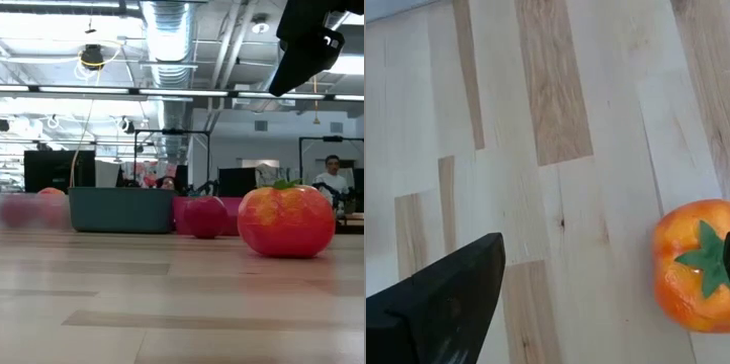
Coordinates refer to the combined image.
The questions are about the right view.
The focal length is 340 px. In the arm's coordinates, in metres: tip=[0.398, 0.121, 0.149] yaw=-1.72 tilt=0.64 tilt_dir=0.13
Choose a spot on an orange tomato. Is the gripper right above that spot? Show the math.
Orange tomato: pixel (704, 267)
Where the gripper would land: (638, 264)
Gap right in the image ≈ 0.038 m
Gap up in the image ≈ -0.003 m
Image right, in the arm's axes = (cos(yaw), sin(yaw)) = (cos(-1.72), sin(-1.72)) = (-0.149, -0.989)
Image up, in the arm's axes = (-sin(yaw), cos(yaw)) = (0.989, -0.149)
Move = gap right × image right + gap up × image up = 0.038 × (-0.149, -0.989) + (-0.003) × (0.989, -0.149) = (-0.009, -0.037) m
New position = tip + move = (0.398, 0.121) + (-0.009, -0.037) = (0.389, 0.084) m
Length of the move = √((-0.009)² + (-0.037)²) = 0.038 m
Lined up (within 0.02 m)? 0.038 ≥ 0.02, so no
